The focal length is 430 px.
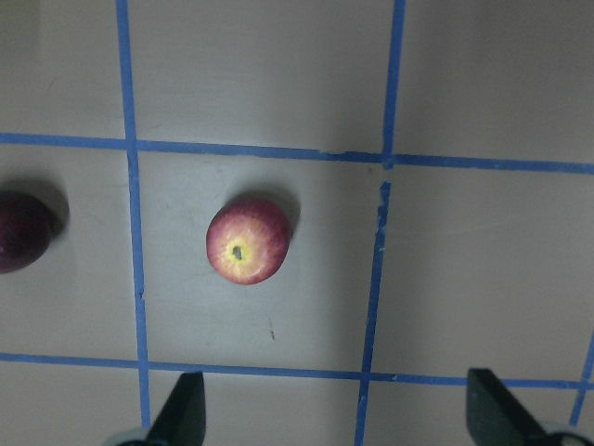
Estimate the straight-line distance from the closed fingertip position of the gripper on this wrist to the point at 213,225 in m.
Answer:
0.232

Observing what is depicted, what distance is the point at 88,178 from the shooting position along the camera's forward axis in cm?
41.2

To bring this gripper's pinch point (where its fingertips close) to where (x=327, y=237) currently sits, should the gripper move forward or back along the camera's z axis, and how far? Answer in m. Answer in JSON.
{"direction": "forward", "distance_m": 0.268}

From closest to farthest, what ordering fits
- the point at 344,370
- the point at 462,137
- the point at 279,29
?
the point at 279,29
the point at 462,137
the point at 344,370

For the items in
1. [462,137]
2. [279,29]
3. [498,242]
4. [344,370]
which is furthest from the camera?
[344,370]

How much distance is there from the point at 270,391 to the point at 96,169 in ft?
0.966

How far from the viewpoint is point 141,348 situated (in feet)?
1.517

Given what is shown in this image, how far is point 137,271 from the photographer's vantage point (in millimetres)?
438

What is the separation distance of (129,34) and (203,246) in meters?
0.203

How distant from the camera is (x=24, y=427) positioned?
0.491 metres

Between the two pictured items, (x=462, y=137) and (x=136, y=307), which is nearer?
(x=462, y=137)

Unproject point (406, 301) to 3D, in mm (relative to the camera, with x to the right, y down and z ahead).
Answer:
(111, 80, 447)

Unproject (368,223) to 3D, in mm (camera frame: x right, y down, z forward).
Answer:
(68, -1, 423)

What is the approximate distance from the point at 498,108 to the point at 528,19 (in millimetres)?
76

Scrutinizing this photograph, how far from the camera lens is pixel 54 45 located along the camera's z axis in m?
0.378

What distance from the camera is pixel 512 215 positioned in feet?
1.379

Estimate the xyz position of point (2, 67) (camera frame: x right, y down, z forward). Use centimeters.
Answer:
(-26.6, -14.1, 38.3)

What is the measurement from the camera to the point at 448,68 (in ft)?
1.257

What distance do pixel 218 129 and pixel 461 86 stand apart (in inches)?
8.83

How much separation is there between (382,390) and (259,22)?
0.394 meters

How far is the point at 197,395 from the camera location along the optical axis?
0.136m

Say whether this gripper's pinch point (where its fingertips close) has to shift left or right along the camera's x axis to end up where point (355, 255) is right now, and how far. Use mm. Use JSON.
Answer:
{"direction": "right", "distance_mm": 44}

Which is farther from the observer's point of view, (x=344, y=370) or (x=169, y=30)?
(x=344, y=370)

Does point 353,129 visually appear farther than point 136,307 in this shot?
No

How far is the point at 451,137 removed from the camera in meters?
0.400

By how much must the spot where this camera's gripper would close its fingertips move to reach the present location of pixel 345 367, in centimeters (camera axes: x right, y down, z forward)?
(3.8, 9.8, 30.9)

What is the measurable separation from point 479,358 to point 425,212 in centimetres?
17.8
